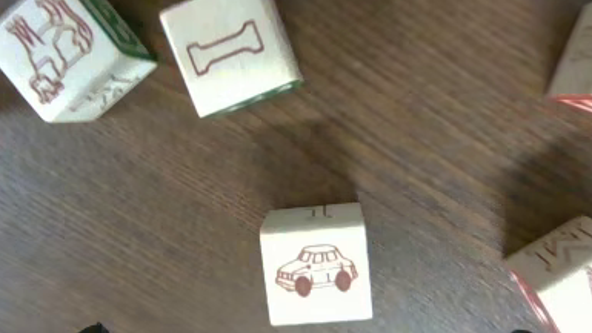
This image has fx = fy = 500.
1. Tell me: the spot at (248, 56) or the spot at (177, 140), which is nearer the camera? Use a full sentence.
Of the two, the spot at (248, 56) and the spot at (177, 140), the one nearest the camera is the spot at (248, 56).
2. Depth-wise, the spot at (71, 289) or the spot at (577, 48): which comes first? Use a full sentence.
Comparing how far the spot at (71, 289) and the spot at (577, 48) are from the camera, the nearer is the spot at (577, 48).
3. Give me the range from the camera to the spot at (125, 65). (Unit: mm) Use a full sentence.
The spot at (125, 65) has a depth from the camera of 151 millimeters.
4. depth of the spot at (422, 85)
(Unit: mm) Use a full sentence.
Seen from the camera, the spot at (422, 85) lies at a depth of 170 millimeters.
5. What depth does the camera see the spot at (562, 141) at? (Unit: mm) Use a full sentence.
The camera depth at the spot at (562, 141) is 169 millimeters.
